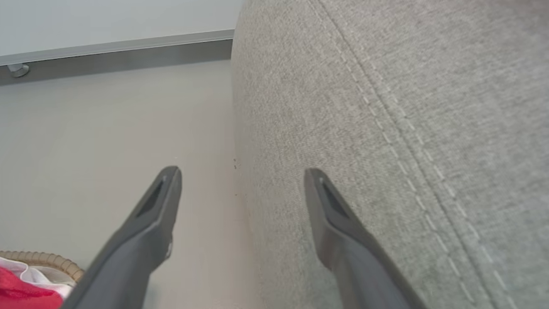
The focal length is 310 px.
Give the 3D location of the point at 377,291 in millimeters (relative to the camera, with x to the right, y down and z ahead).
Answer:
(21, 29, 68)

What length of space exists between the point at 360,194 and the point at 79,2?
1.824 ft

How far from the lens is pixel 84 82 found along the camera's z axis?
57.1 cm

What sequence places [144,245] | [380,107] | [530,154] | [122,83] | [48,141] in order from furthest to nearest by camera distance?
[122,83] > [48,141] > [380,107] > [530,154] > [144,245]

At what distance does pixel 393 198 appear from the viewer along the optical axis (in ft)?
0.36

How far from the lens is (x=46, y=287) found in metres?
0.24

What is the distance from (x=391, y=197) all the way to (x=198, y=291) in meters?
0.34

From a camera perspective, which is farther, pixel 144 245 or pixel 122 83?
pixel 122 83

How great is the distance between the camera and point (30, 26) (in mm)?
465

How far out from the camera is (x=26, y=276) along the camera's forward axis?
0.763 feet

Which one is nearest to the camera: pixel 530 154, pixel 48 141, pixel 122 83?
pixel 530 154

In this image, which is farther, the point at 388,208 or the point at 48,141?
the point at 48,141

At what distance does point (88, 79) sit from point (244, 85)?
0.51 m

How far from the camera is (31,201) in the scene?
42.1cm

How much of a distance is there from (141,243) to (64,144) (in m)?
0.53

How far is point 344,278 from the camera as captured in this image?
7.7 centimetres

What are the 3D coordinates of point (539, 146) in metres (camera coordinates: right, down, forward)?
(0.076, -0.002, 0.097)

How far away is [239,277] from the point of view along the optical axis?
389 millimetres

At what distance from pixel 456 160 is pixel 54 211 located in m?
0.50

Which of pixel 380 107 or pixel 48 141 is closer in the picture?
pixel 380 107

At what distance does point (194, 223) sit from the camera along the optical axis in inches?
16.69

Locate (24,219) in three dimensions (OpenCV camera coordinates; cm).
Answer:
(-36.9, 9.7, 40.4)

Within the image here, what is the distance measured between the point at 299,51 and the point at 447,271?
11.8 centimetres
